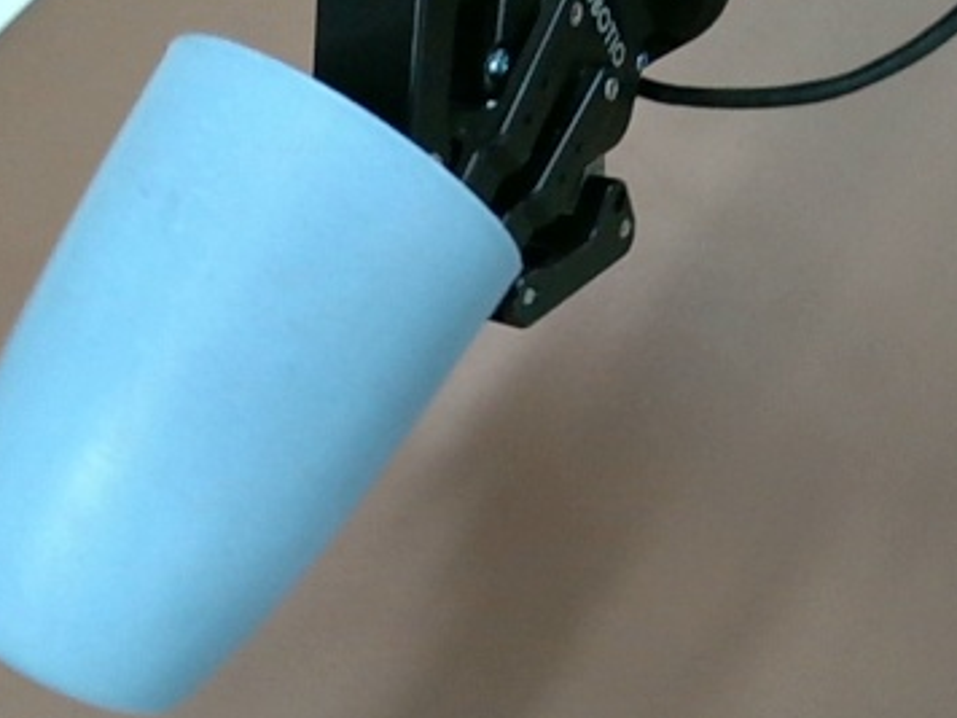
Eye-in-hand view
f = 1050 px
Tip to tip, the small light-blue tapered plastic cup measures about 109 mm.
The real-world width of the small light-blue tapered plastic cup is close to 69 mm.
Along the camera's viewing axis, the small light-blue tapered plastic cup is 167 mm out.
